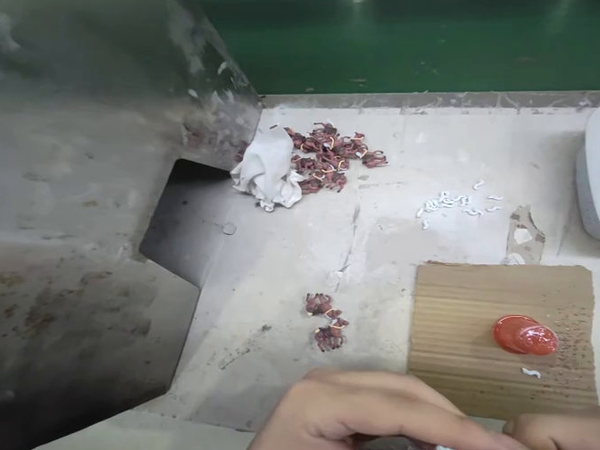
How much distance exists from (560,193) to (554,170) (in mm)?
30

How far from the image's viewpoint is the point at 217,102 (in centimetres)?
28.4

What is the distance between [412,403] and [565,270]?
8.07 inches

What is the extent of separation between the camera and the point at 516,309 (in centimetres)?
18.9

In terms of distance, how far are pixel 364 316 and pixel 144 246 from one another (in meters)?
0.253

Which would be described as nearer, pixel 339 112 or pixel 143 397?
pixel 143 397

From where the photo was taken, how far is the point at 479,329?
0.632 feet

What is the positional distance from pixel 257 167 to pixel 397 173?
13.1 centimetres

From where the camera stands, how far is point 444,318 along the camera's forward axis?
0.204 metres

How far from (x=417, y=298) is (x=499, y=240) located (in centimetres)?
9.9

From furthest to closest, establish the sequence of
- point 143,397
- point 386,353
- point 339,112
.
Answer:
point 339,112 > point 143,397 > point 386,353

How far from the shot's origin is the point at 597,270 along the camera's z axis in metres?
0.183

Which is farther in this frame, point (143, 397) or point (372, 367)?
point (143, 397)

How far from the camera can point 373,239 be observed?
0.256 meters

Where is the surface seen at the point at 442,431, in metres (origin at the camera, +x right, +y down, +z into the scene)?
(0.051, 0.100, 0.084)

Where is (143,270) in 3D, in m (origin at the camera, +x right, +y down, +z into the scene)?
(-0.110, 0.046, 0.228)

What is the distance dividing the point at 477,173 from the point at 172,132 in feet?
0.851

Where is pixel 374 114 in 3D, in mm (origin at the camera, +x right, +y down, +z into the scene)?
(81, -155, 310)

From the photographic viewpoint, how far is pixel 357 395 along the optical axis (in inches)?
4.11

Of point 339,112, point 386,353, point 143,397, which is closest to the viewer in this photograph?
point 386,353

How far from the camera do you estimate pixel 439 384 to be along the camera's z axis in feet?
0.604

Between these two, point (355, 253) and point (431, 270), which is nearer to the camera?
point (431, 270)

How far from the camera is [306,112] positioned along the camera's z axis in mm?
338
